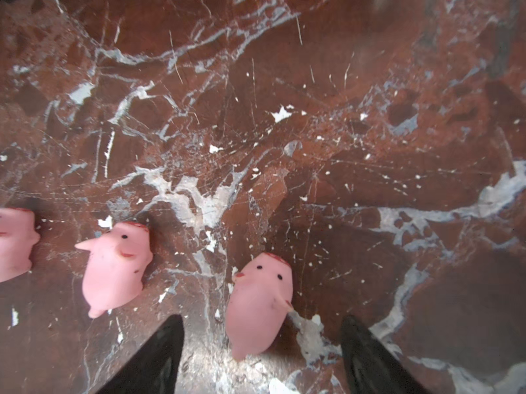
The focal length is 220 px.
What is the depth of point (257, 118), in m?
0.15
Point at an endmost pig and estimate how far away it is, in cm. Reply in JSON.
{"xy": [3, 235], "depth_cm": 13.7}
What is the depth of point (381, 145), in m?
0.14
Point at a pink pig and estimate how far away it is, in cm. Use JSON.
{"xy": [259, 305], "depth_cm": 10.9}
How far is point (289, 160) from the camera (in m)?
0.14
